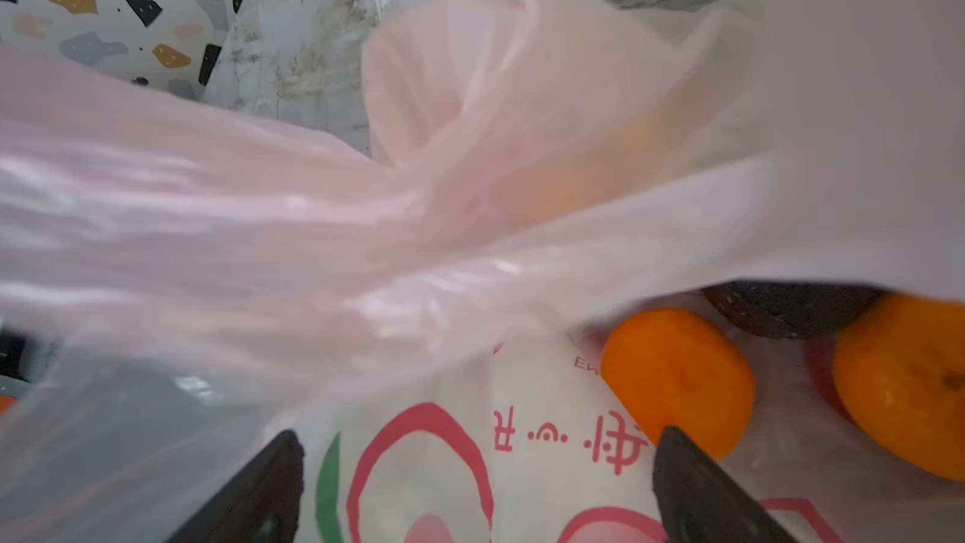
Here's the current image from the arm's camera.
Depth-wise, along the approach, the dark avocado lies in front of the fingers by 6.1 cm.
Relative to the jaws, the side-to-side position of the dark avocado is 12.0 cm right.
